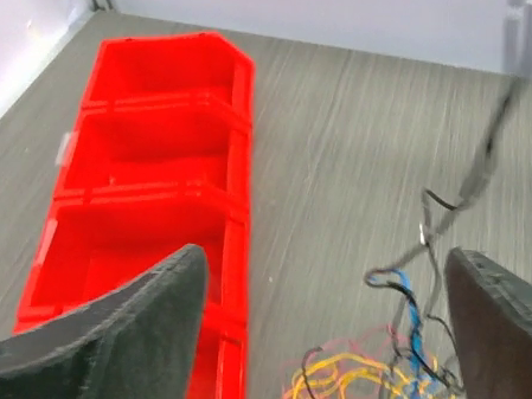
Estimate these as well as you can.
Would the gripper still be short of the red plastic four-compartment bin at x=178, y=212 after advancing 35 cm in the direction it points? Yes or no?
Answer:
No.
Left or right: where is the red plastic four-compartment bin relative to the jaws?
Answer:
left
